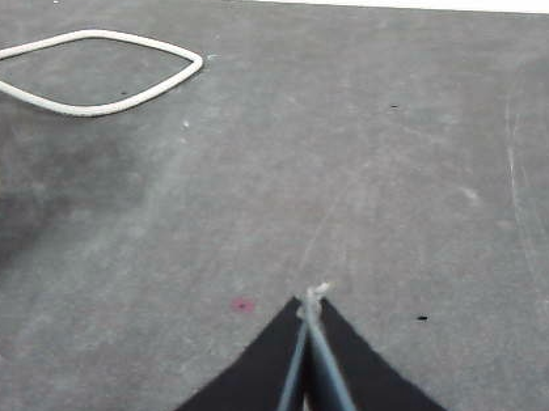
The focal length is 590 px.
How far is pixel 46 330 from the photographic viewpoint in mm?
282

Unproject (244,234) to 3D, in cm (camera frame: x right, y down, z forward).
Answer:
(-1.7, 1.7, 34.1)

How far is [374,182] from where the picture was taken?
38.7cm

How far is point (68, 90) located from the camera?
49.7 centimetres

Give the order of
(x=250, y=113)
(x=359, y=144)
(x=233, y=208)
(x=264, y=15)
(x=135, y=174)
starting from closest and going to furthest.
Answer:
(x=233, y=208), (x=135, y=174), (x=359, y=144), (x=250, y=113), (x=264, y=15)

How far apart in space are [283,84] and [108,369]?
319mm

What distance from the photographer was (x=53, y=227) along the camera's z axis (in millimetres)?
347

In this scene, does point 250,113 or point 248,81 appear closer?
point 250,113

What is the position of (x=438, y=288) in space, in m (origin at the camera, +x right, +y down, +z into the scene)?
(0.085, 0.043, 0.303)

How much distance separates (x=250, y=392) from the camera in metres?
0.088

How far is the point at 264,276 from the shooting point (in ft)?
1.023

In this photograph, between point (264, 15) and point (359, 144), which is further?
point (264, 15)

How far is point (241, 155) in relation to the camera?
0.415 metres

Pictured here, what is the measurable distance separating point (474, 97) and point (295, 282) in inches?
11.06

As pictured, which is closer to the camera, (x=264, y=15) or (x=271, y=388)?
(x=271, y=388)

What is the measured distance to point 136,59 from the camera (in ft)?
1.826

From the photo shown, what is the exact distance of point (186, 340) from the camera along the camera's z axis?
27.6cm

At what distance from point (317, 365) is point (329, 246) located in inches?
8.92

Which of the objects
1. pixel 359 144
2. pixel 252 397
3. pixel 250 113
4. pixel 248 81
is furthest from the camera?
pixel 248 81

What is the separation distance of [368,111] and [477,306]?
222mm

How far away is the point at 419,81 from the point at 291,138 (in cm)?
15.9

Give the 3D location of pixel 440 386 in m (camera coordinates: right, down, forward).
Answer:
(0.072, 0.079, 0.254)

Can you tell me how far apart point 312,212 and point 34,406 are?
18.0 centimetres
